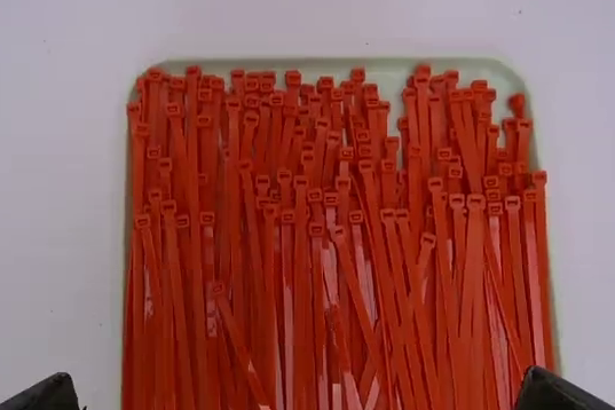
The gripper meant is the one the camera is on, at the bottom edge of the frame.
Input: I'd like to know the vertical offset, gripper frame, from my fingers' line to the pale tray at [391, 65]. Report lengths in m. Answer in JSON. Count up as positive.
Output: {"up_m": 0.041}
Input: What is the lateral distance, with direction, from the gripper tips to the pale tray at [391, 65] (m)? Answer in JSON. Use signs: + is left.
Output: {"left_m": -0.063}
Input: In gripper-forward terms, how far away is the pale tray at [391, 65] from the tips (m)? Answer in JSON.
Output: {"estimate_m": 0.247}
